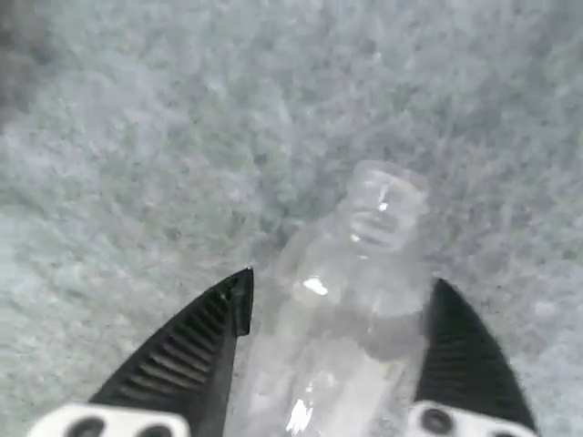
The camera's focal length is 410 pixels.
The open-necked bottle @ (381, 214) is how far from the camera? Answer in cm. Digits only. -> 11.6
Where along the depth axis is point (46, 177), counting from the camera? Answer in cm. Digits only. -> 12.4
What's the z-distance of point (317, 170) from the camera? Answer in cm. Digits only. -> 11.8
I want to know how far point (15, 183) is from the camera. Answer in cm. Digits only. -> 12.6
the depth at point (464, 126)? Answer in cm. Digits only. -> 11.1
